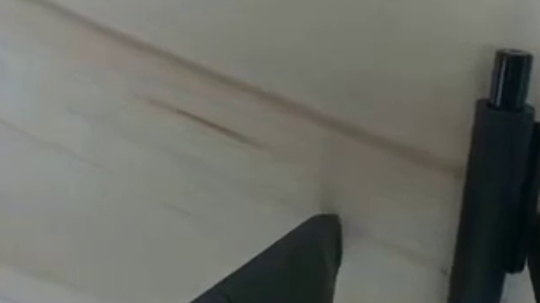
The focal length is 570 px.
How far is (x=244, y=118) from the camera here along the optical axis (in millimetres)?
96

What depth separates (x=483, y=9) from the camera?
3.30 inches

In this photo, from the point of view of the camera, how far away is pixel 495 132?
8.7 cm

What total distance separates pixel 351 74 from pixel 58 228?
59mm

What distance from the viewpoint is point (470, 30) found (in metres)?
0.085

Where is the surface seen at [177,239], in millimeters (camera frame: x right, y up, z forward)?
(-16, -15, 106)

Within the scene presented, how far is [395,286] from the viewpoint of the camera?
0.103m

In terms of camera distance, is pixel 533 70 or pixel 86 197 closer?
pixel 533 70

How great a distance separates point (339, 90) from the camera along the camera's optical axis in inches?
3.63

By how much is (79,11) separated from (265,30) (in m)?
0.029

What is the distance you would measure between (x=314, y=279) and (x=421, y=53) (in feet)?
0.128

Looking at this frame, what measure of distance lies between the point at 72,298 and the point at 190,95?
46 mm

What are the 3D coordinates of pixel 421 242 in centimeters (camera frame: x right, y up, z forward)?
(2.7, -1.6, 9.9)

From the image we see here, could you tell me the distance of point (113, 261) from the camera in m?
0.110

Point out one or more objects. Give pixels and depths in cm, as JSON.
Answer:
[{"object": "pen", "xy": [481, 277], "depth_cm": 9.5}]

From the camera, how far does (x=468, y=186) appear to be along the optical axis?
0.092m

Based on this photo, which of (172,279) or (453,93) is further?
(172,279)
